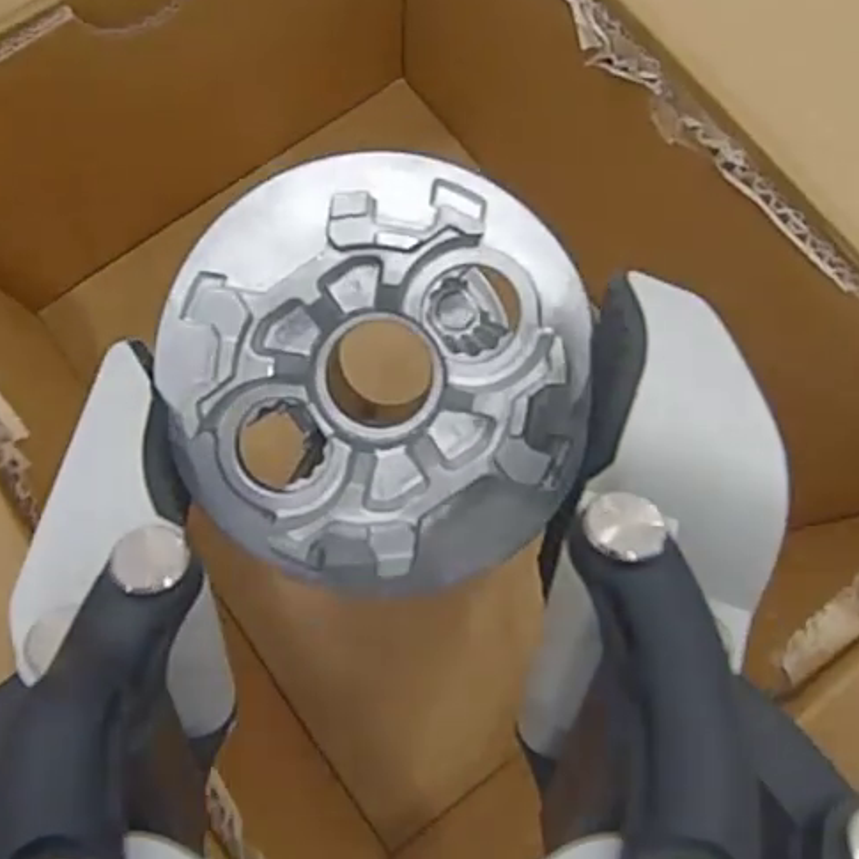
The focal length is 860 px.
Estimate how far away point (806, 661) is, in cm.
22.6
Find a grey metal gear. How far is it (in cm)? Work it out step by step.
Position in the image: (425, 498)
Endpoints: (155, 361), (587, 383)
Size in the image = √((587 - 155)² + (383 - 361)²) = 433 px
Physical size ≈ 5.5 cm
Distance from the camera = focal length · physical size / size in the image = 860 · 5.5 / 433 = 10.9 cm
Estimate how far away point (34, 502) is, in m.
0.227
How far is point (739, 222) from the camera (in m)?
0.273
